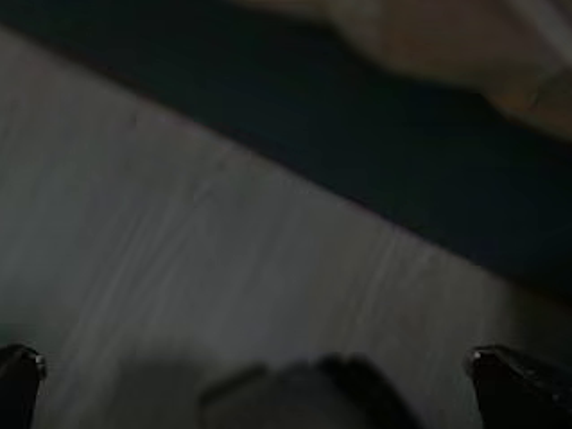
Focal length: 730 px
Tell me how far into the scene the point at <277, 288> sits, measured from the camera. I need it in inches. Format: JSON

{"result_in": 21.5}

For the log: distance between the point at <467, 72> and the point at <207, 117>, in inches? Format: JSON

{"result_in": 9.0}

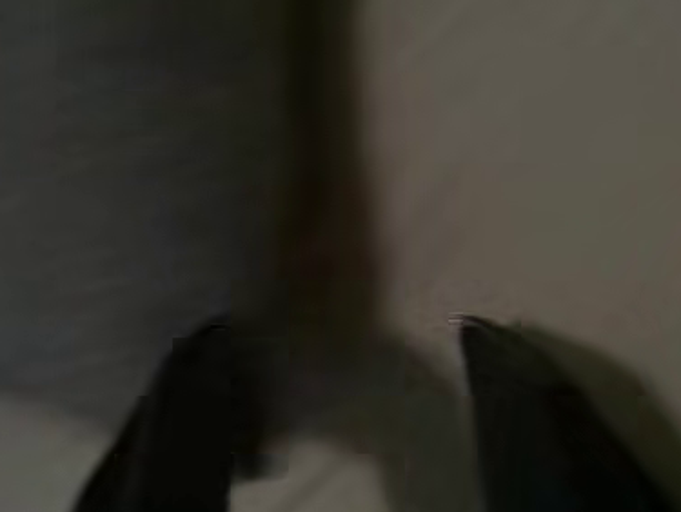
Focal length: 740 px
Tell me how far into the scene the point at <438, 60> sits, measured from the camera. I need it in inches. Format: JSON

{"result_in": 5.5}

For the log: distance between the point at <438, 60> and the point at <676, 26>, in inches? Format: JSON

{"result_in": 1.8}

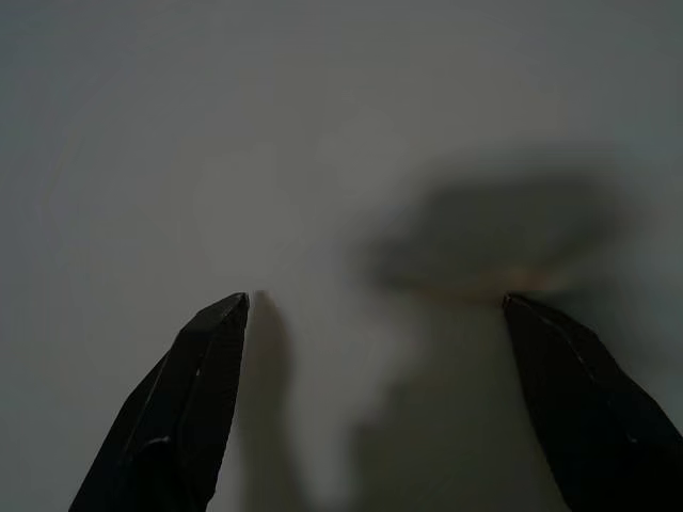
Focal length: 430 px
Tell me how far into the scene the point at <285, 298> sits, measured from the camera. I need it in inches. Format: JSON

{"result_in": 4.5}

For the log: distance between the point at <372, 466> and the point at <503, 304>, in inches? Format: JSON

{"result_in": 1.8}

